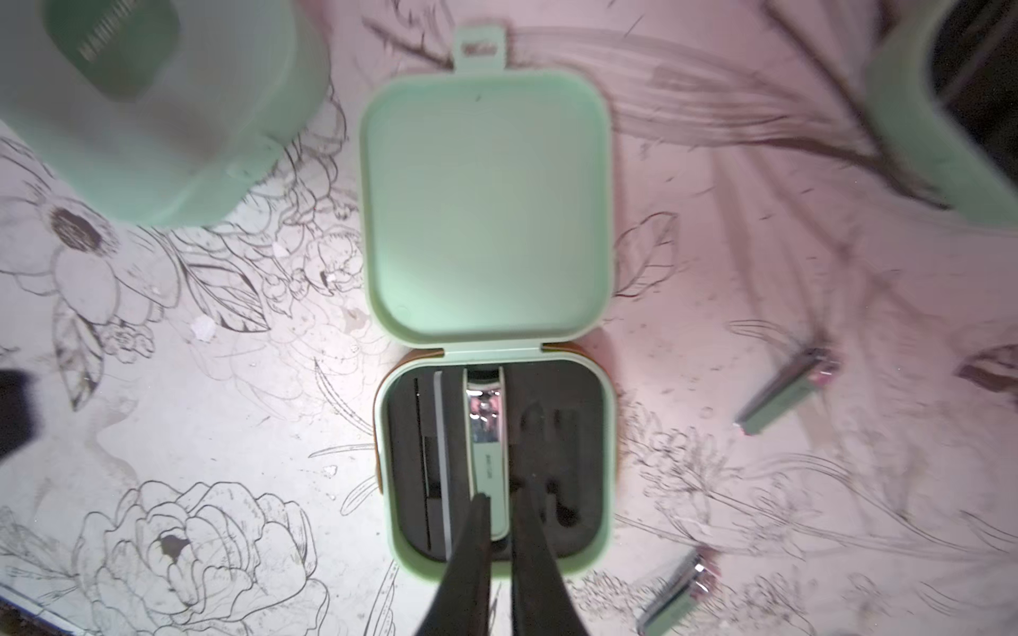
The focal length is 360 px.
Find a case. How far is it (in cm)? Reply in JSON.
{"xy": [485, 144], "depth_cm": 15.8}
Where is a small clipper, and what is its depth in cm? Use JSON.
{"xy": [485, 382], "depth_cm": 15.8}
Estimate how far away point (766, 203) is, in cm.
16.4
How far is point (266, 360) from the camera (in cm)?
17.2
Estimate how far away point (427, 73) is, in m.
0.154
